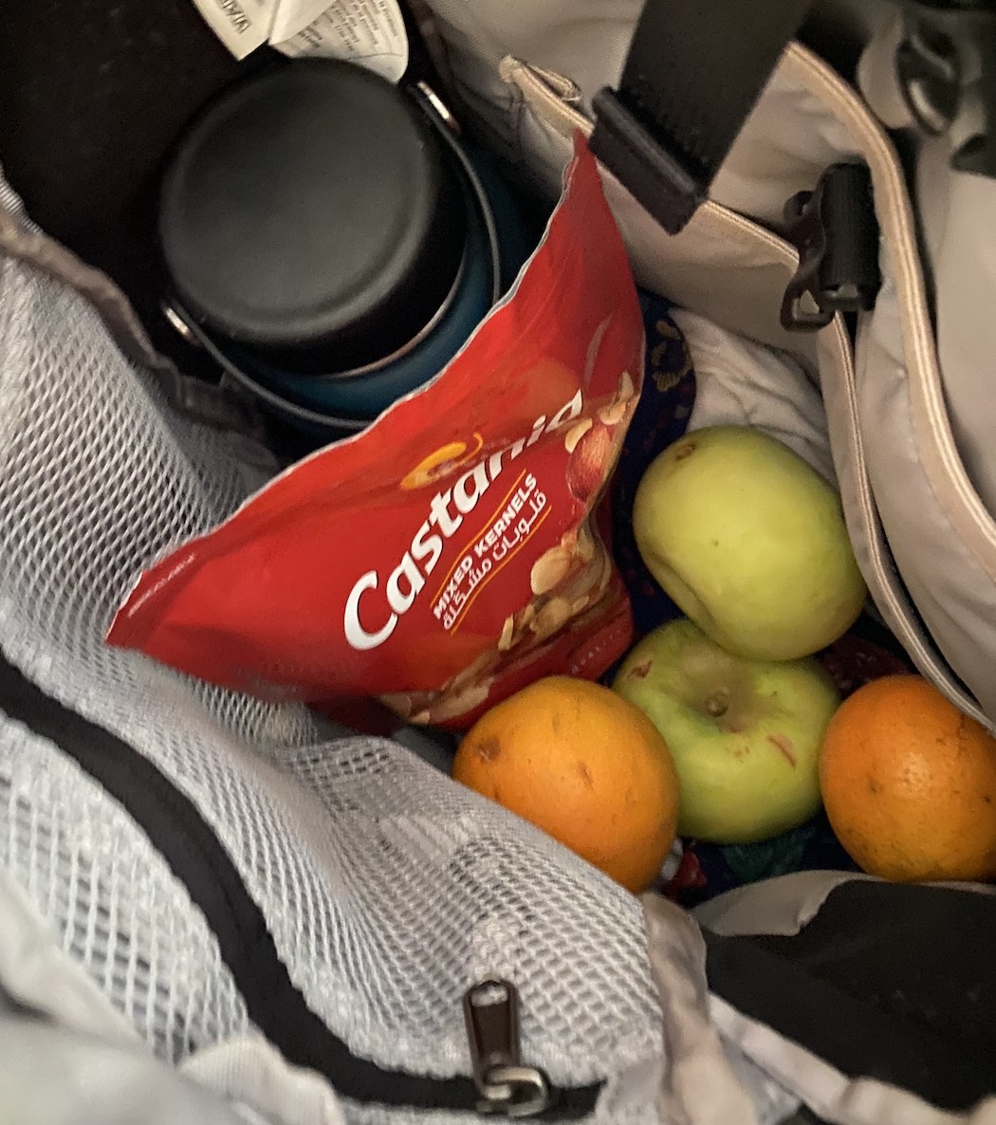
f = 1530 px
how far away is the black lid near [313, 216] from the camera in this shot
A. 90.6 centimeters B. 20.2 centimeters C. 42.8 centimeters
C

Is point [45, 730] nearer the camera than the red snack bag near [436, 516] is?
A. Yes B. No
A

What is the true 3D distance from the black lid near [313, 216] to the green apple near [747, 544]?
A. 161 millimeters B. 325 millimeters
A

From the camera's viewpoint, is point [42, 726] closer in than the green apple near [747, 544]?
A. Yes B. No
A

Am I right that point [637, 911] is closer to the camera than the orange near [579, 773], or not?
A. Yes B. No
A

